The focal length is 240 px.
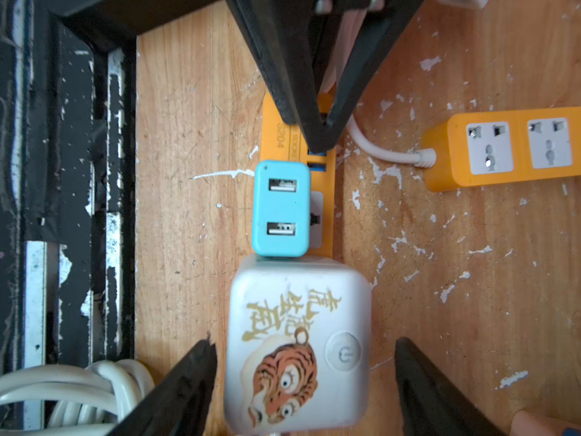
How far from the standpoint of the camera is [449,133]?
0.17m

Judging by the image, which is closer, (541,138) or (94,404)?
(94,404)

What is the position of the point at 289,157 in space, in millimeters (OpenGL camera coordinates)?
(0, 36, -155)

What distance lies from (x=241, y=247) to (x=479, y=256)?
0.20 m

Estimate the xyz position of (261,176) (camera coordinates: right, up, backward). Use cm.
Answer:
(-1.2, 1.7, -10.6)

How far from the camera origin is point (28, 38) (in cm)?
17.8

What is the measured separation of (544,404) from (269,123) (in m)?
0.31

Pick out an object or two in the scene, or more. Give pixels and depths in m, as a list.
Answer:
- teal USB charger [281, 208]: 0.106 m
- white cube plug [298, 339]: 0.088 m

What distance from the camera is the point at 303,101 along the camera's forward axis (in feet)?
0.36

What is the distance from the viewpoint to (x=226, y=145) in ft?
0.60

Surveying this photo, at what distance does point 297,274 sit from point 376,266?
0.396 feet

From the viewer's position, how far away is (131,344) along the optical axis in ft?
0.59

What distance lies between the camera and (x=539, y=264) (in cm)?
20.0

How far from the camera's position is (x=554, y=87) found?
8.04 inches

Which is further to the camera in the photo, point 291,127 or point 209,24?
point 209,24

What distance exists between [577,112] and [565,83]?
0.06 m

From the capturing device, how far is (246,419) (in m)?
0.09

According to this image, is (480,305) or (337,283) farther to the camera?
(480,305)
